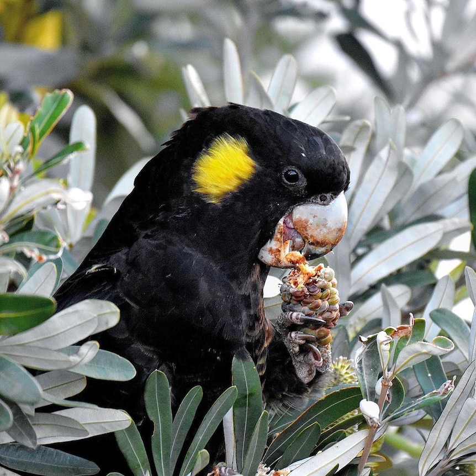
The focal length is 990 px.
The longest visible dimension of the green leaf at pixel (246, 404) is 58 mm.
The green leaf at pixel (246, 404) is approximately 15 mm in width.
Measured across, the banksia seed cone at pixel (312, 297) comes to 32 mm.
